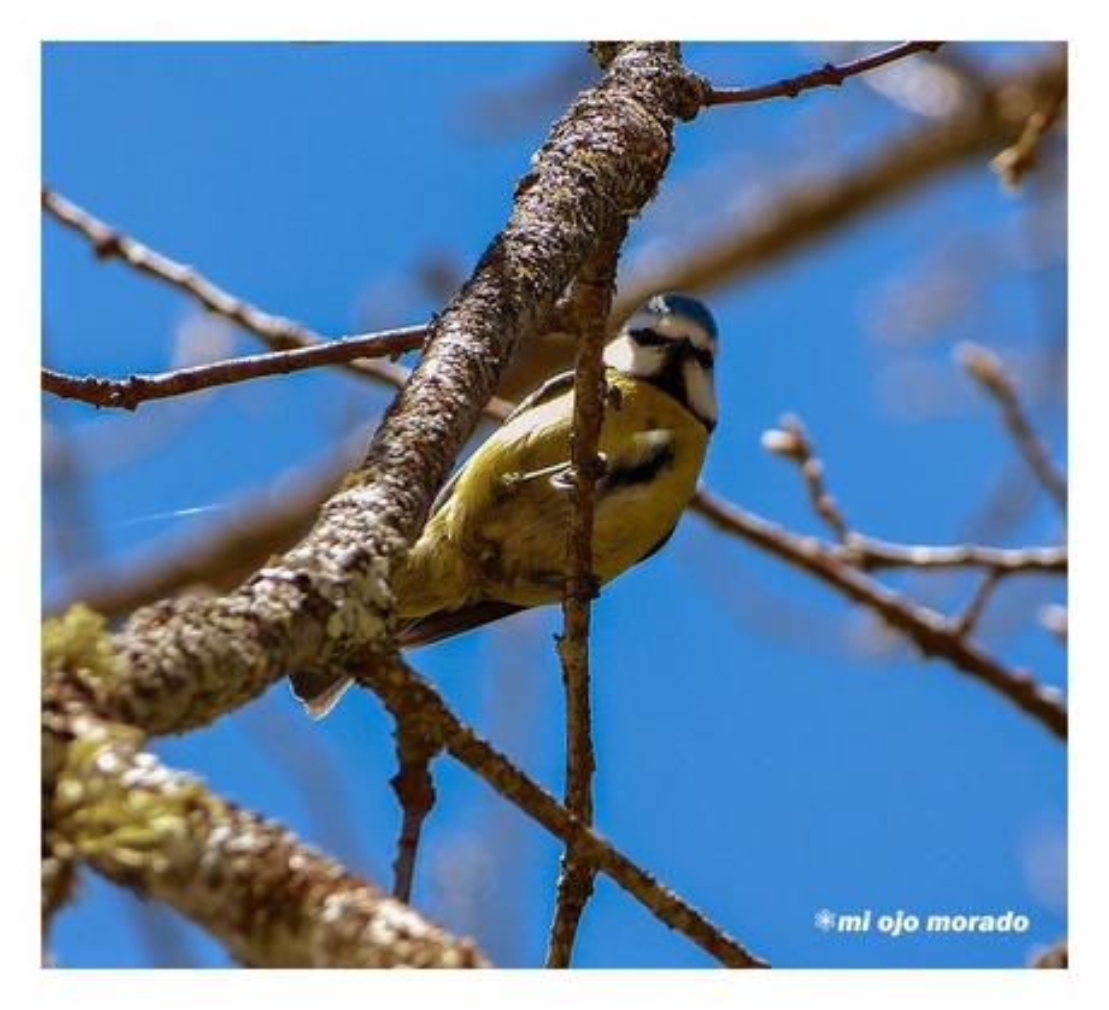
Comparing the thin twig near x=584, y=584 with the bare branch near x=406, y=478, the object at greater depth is the thin twig.
